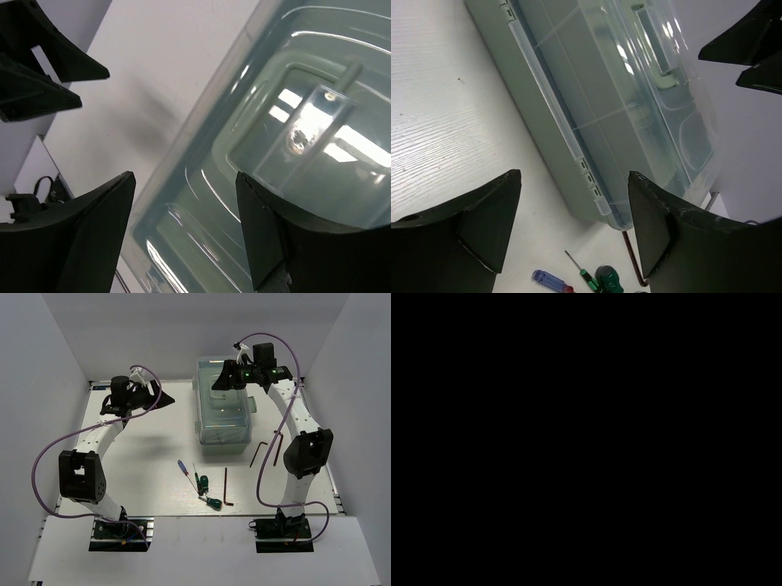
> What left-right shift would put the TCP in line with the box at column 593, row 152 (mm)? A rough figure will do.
14 millimetres right
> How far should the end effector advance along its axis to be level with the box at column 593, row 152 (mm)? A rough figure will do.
87 millimetres
